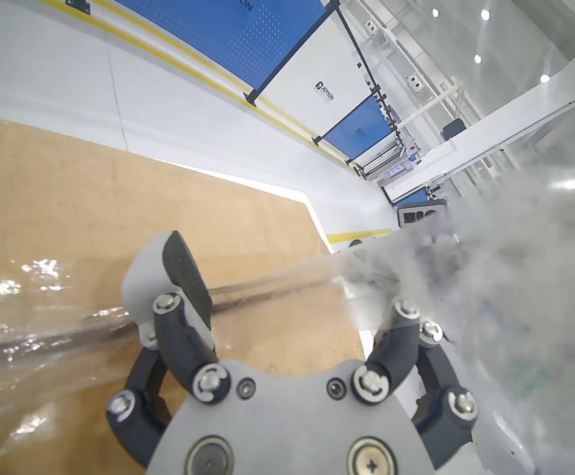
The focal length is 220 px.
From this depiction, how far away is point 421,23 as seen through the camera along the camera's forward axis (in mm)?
6377

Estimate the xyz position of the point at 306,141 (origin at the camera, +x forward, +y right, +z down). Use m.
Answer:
(3.168, 0.203, -1.423)

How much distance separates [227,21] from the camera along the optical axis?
5.084 feet

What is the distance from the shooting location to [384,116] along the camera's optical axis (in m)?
3.523

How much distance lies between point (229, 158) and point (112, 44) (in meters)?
0.937

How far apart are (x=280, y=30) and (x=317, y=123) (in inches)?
56.27

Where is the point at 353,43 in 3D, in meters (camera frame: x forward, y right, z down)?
(2.106, 0.616, -2.004)

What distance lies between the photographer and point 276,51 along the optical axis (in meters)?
1.908

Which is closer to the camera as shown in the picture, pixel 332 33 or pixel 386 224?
pixel 332 33

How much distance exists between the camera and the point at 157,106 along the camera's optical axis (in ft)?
4.106

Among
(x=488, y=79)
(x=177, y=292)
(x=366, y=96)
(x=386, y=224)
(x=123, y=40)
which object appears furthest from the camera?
(x=488, y=79)

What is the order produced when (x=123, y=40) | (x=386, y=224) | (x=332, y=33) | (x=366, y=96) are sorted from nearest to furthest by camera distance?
(x=123, y=40) → (x=332, y=33) → (x=366, y=96) → (x=386, y=224)

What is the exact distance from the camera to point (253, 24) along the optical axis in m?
1.638

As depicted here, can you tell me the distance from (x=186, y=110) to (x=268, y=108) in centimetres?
136.1

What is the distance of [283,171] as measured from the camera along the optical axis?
2169 mm

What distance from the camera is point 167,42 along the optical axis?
1540mm

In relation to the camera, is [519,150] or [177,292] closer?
[177,292]

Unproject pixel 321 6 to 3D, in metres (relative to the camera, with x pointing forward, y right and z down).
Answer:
(1.676, 0.233, -1.941)

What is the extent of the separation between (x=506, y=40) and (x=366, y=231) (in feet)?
23.965

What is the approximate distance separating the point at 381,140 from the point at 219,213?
4845mm

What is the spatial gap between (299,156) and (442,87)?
718.1 cm

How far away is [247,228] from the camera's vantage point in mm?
213

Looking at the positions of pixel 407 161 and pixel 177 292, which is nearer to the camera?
pixel 177 292
